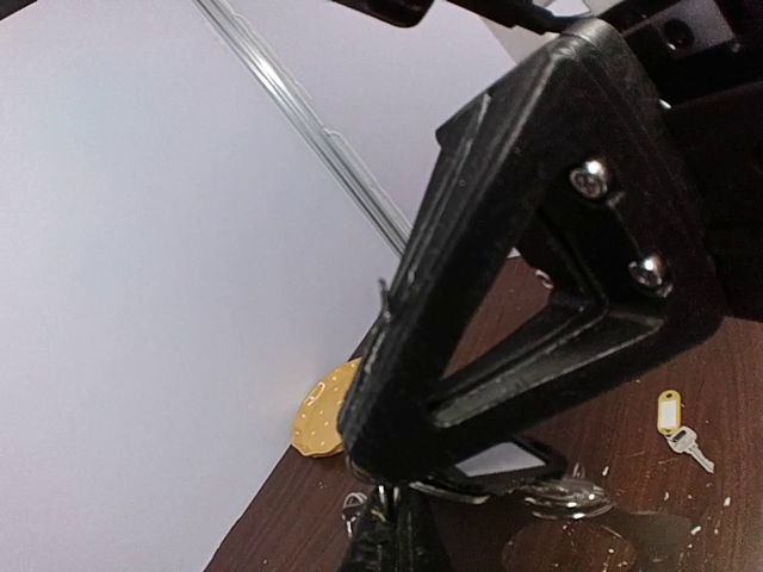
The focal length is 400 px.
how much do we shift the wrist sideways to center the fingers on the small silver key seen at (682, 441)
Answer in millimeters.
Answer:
It comes to 246 mm to the right.
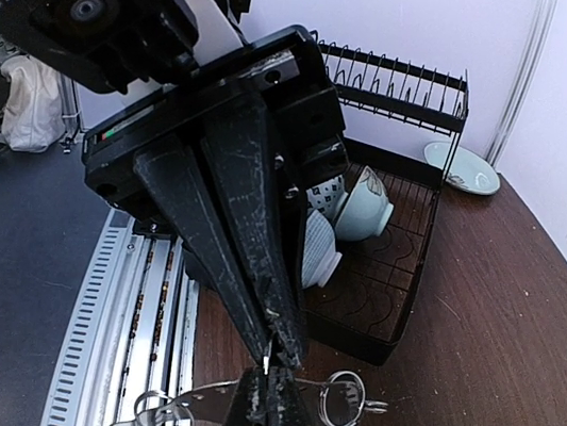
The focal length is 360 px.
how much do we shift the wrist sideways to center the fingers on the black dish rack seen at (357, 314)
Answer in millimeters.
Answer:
It comes to 119 mm to the right.
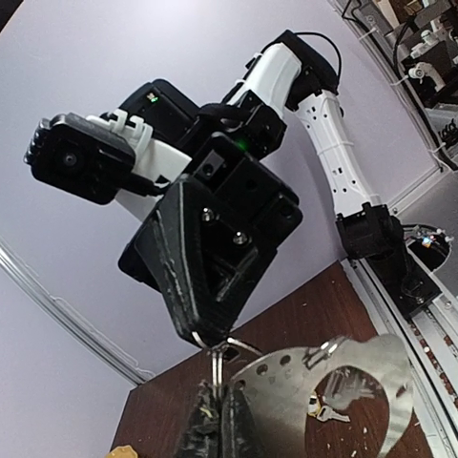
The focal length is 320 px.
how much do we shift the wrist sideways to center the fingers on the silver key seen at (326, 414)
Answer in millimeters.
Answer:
It comes to 147 mm to the right.
